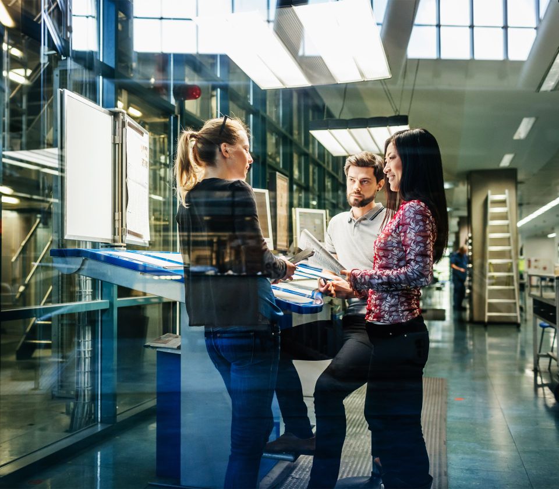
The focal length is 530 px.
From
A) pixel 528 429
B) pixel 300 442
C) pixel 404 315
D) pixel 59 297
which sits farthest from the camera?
pixel 59 297

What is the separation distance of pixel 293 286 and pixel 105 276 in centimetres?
80

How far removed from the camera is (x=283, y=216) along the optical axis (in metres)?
2.30

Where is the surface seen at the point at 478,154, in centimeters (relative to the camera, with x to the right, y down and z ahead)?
(86, -39, 231)

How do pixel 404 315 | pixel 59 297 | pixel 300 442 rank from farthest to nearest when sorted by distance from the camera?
pixel 59 297, pixel 300 442, pixel 404 315

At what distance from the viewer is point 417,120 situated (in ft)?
7.04

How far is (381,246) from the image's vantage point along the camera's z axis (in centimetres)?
186

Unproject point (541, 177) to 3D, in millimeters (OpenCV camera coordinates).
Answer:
(1161, -296, 2357)

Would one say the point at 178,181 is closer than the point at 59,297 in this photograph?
Yes

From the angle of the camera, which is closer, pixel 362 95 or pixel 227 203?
pixel 227 203

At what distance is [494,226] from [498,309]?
0.38m

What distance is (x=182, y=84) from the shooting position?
299 cm

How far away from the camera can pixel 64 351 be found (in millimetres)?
3311

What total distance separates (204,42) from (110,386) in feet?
7.12

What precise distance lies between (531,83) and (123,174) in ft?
6.54

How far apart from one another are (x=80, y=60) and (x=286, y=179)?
179 cm

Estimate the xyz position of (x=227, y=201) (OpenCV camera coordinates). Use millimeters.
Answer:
(-184, -153, 1900)

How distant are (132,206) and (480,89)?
1809 mm

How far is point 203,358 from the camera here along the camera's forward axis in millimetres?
2203

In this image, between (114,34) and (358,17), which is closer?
(358,17)

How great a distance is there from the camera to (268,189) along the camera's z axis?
2340 mm

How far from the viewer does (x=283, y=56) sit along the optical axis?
242 centimetres

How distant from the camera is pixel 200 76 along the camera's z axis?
2.77 metres
